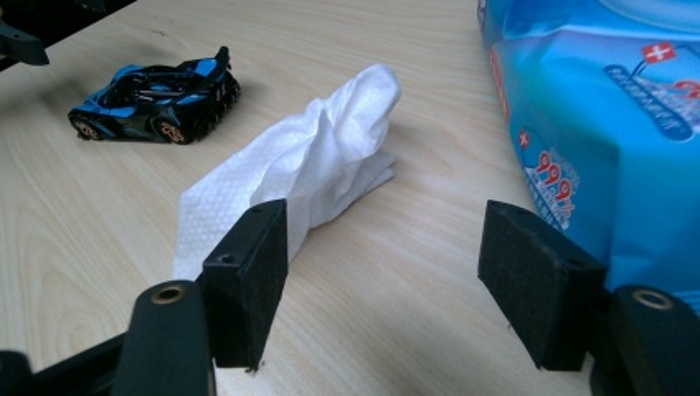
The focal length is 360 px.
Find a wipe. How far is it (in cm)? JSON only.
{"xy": [593, 60], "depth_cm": 11.1}
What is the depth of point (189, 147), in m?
0.24
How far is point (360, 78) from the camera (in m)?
0.17
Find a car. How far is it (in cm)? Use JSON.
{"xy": [160, 103], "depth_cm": 23.3}
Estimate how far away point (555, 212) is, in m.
0.12
